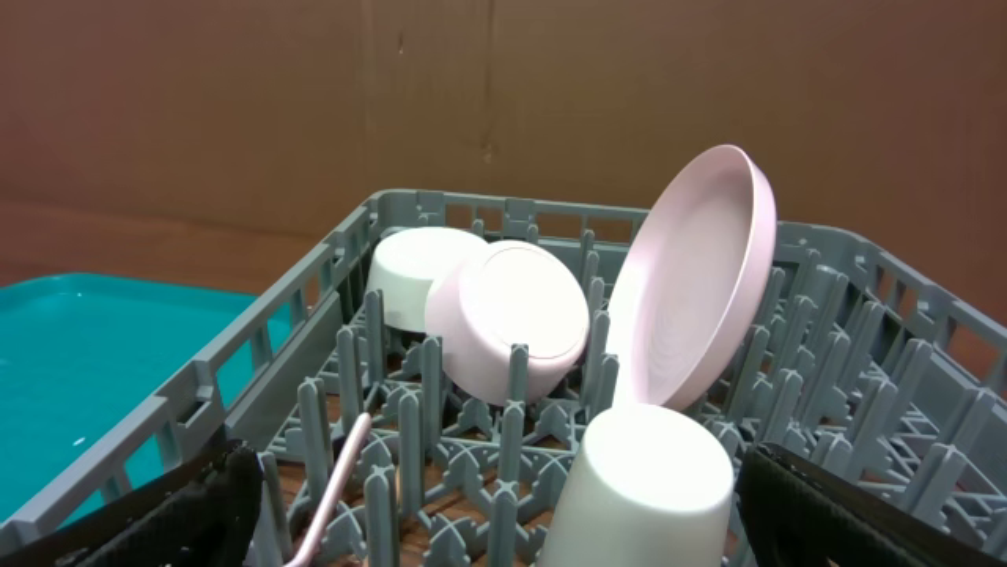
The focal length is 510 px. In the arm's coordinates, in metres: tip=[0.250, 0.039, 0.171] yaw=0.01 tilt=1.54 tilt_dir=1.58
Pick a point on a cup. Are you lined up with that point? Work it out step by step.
Cup: pixel (641, 517)
Spot straight below the gripper: below the picture
Error right in the picture ≈ 0.054 m
Error up in the picture ≈ 0.052 m
Picture right, in the arm's axes = (cos(yaw), sin(yaw)) = (cos(0.01), sin(0.01)) = (1.000, 0.010)
Picture up, in the arm's axes = (-sin(yaw), cos(yaw)) = (-0.010, 1.000)
Move = error right × picture right + error up × picture up = 0.054 × (1.000, 0.010) + 0.052 × (-0.010, 1.000) = (0.053, 0.053) m
Goal = tip + move = (0.250, 0.039) + (0.053, 0.053) = (0.303, 0.092) m
Distance to move = √(0.053² + 0.053²) = 0.075 m
Lined up (within 0.02 m)? 0.075 ≥ 0.02, so no
